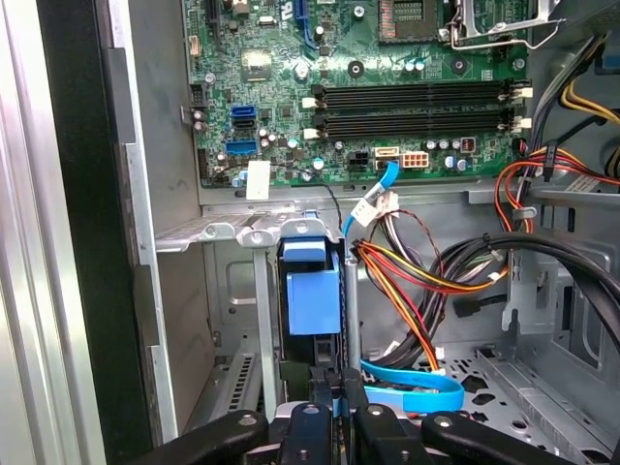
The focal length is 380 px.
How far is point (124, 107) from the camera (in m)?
0.134
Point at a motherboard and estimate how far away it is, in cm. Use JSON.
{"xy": [407, 127], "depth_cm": 28.0}
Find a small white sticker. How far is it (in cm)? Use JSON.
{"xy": [258, 180], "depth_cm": 22.9}
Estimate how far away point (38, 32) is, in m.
0.126
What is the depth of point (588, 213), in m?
0.226
